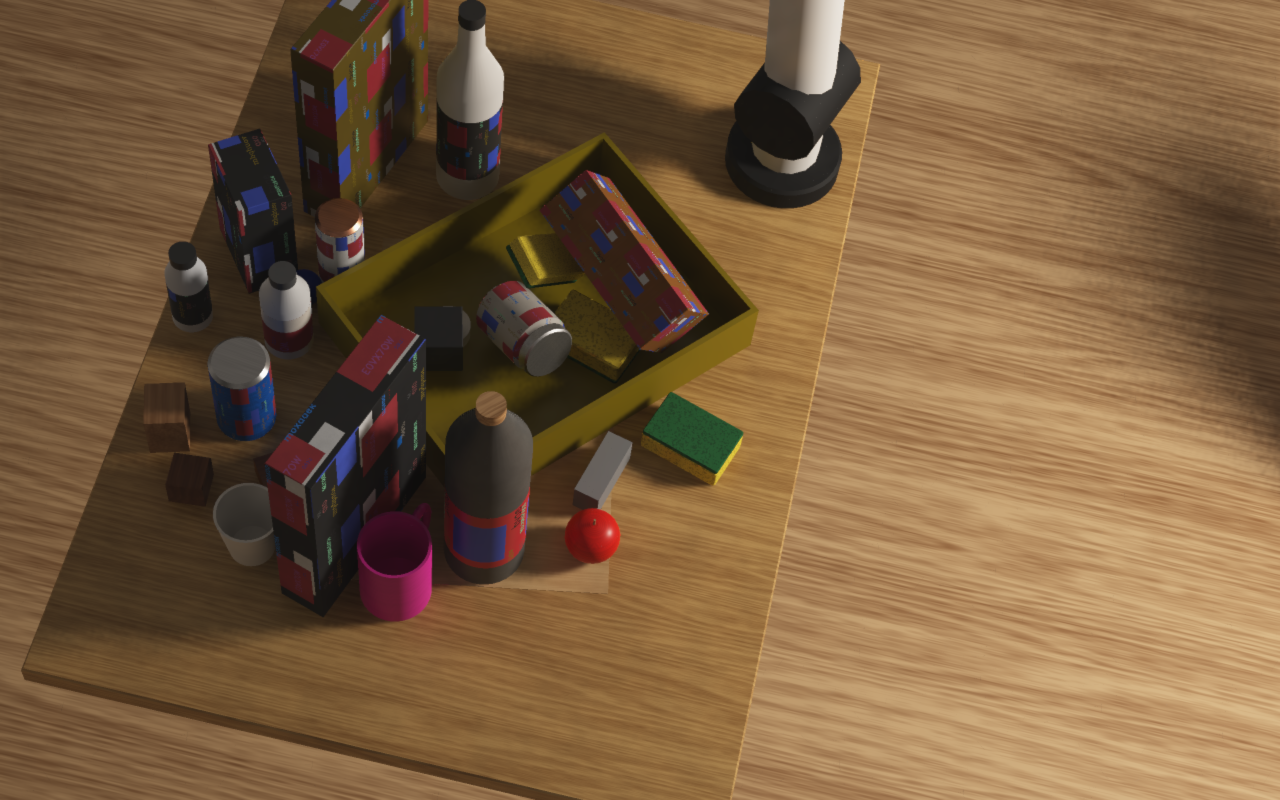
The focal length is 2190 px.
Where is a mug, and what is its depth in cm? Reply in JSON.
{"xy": [396, 555], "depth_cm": 236.6}
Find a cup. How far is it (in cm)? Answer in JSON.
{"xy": [246, 523], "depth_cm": 237.1}
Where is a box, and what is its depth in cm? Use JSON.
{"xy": [252, 206], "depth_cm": 239.4}
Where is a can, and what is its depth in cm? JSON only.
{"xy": [242, 388], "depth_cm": 233.1}
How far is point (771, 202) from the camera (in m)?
2.644
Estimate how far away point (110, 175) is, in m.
3.728
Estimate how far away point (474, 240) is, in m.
2.586
